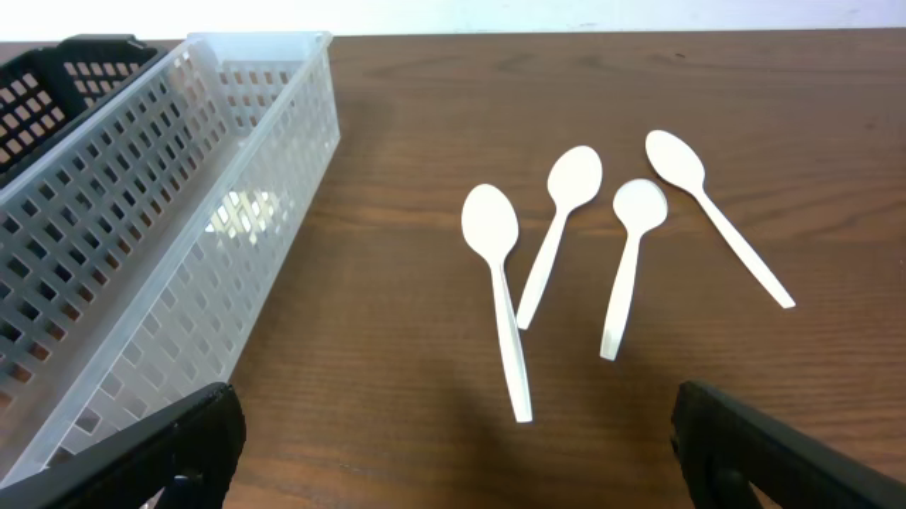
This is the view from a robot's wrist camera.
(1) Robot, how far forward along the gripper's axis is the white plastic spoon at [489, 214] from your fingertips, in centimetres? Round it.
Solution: 24 centimetres
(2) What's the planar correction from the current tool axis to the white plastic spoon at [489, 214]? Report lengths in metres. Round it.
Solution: right: 0.03 metres, down: 0.04 metres
